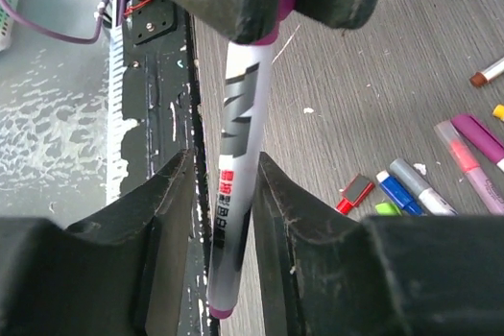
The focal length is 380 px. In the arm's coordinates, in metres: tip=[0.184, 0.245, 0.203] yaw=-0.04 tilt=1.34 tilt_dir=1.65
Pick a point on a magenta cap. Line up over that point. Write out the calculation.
Magenta cap: at (468, 124)
Going straight down, the gripper lands at: (333, 224)
Gap right in the picture ≈ 0.109 m
Gap up in the picture ≈ 0.061 m
Picture right, in the arm's axes = (cos(yaw), sin(yaw)) = (cos(-0.04), sin(-0.04)) = (0.999, -0.040)
Picture up, in the arm's axes = (-sin(yaw), cos(yaw)) = (0.040, 0.999)
Move = gap right · picture right + gap up · picture up = 0.109 · (0.999, -0.040) + 0.061 · (0.040, 0.999) = (0.111, 0.057) m
Target = tip + move = (0.184, 0.245) + (0.111, 0.057) = (0.295, 0.302) m
Length of the move = √(0.111² + 0.057²) = 0.125 m
Lined up before the move (within 0.02 m)? 0.125 ≥ 0.02, so no
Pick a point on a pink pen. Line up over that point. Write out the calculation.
Pink pen: at (446, 132)
Going straight down, the gripper lands at: (333, 224)
Gap right in the picture ≈ 0.094 m
Gap up in the picture ≈ 0.057 m
Picture right, in the arm's axes = (cos(yaw), sin(yaw)) = (cos(-0.04), sin(-0.04)) = (0.999, -0.040)
Picture up, in the arm's axes = (-sin(yaw), cos(yaw)) = (0.040, 0.999)
Move = gap right · picture right + gap up · picture up = 0.094 · (0.999, -0.040) + 0.057 · (0.040, 0.999) = (0.096, 0.053) m
Target = tip + move = (0.184, 0.245) + (0.096, 0.053) = (0.280, 0.298) m
Length of the move = √(0.096² + 0.053²) = 0.110 m
Lined up before the move (within 0.02 m)? 0.110 ≥ 0.02, so no
